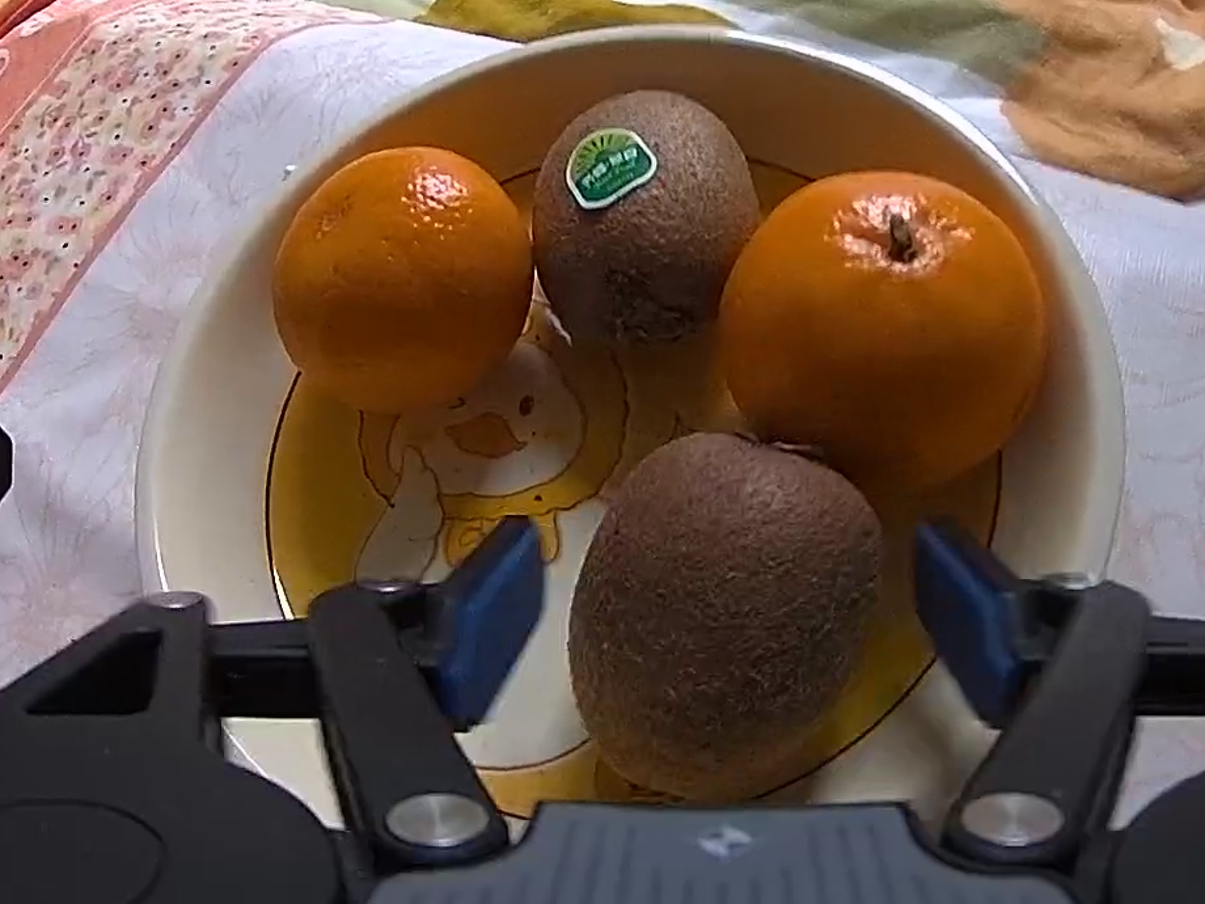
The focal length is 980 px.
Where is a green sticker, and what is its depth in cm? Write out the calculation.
Pixel: (614, 159)
Endpoints: (569, 187), (645, 141)
Size in pixels = √((645 − 569)² + (187 − 141)²) = 89 px
Actual size ≈ 1.8 cm
Distance from the camera = focal length × actual size ÷ size in pixels = 980 × 1.8 ÷ 89 = 19.8 cm
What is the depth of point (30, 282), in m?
0.266
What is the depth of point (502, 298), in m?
0.195
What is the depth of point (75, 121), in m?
0.310
